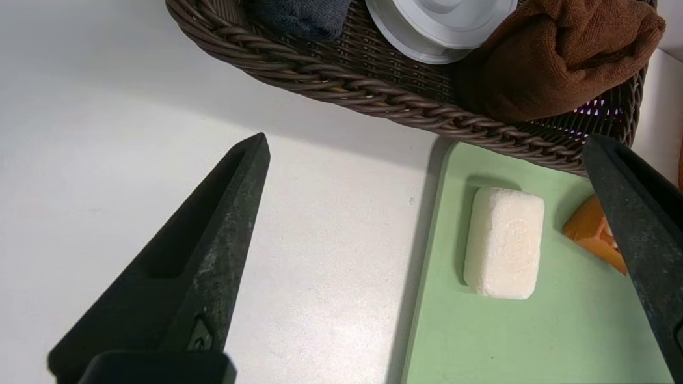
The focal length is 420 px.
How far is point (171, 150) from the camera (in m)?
0.256
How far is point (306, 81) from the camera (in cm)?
19.3
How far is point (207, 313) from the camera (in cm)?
7.8
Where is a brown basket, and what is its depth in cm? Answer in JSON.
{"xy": [350, 72], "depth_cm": 20.0}
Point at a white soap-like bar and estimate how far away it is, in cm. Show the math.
Location: (507, 211)
Edges: (498, 297), (510, 189)
Size in pixels = √((510 - 498)² + (297 - 189)²) = 109 px
True size ≈ 8.4 cm
Depth = focal length · true size / size in pixels = 420 · 8.4 / 109 = 32.4 cm
